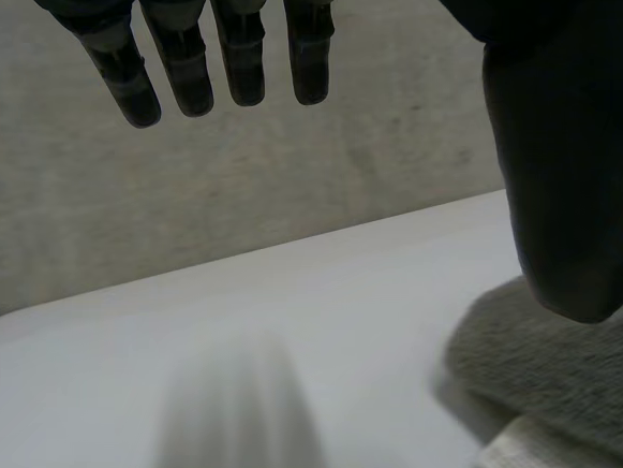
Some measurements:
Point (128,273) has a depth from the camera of 637 mm.
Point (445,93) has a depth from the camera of 685 mm.
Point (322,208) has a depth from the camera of 682 mm.
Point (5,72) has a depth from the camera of 552 mm.
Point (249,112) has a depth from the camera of 625 mm.
